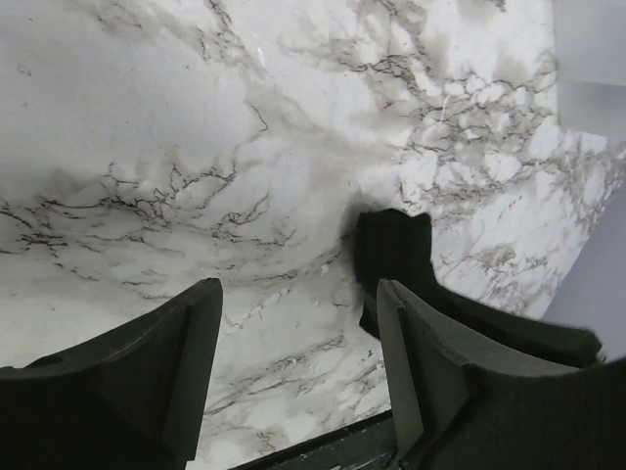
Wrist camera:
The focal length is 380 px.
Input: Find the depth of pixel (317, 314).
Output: 27 centimeters.
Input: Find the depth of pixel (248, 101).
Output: 17 centimeters.
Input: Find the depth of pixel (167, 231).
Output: 18 centimeters.
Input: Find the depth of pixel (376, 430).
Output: 44 centimeters.
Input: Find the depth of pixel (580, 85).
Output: 33 centimeters.
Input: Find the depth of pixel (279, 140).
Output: 19 centimeters.
